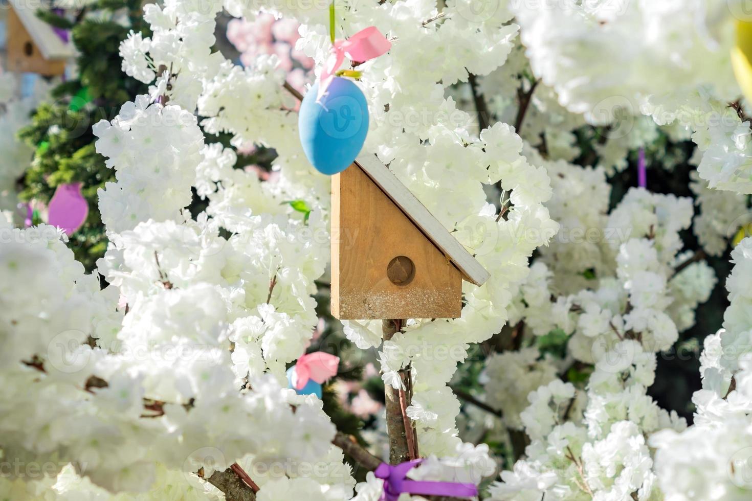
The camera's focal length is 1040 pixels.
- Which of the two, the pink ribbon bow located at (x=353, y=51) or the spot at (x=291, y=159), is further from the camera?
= spot at (x=291, y=159)
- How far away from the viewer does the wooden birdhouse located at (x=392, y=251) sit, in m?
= 1.029
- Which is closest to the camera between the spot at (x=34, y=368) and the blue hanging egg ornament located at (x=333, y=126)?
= spot at (x=34, y=368)
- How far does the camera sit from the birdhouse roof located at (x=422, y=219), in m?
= 1.015
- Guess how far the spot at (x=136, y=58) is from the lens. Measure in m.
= 1.120
